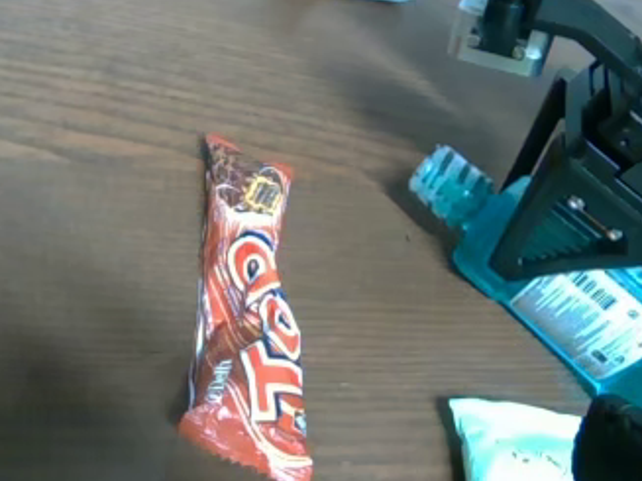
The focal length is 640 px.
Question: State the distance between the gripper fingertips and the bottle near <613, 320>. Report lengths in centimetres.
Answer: 27.0 cm

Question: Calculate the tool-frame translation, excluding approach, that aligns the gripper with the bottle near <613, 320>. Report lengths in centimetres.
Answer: 16.8 cm to the right; 11.3 cm down

